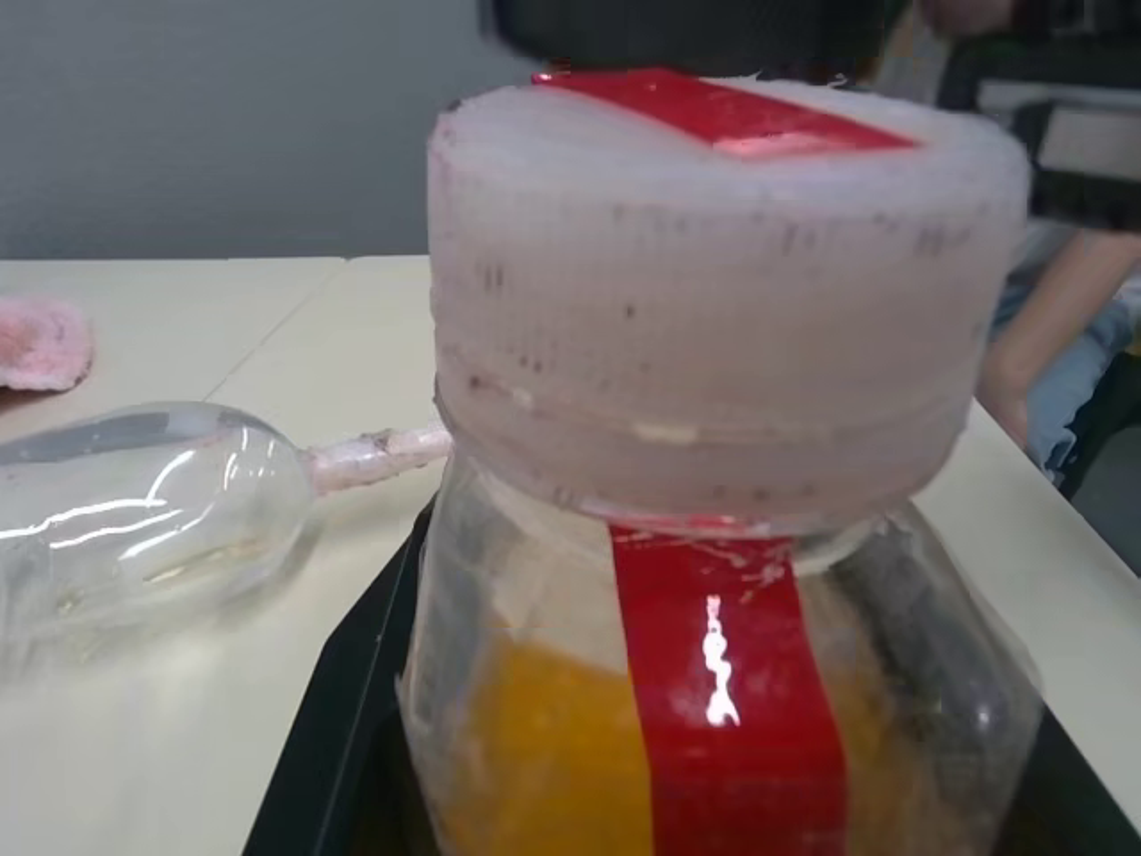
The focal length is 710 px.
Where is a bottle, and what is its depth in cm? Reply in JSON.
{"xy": [145, 516], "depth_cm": 19.6}
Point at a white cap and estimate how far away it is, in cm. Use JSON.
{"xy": [687, 329], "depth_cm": 6.7}
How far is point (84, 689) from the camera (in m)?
0.192
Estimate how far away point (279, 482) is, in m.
0.211
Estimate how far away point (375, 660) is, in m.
0.065
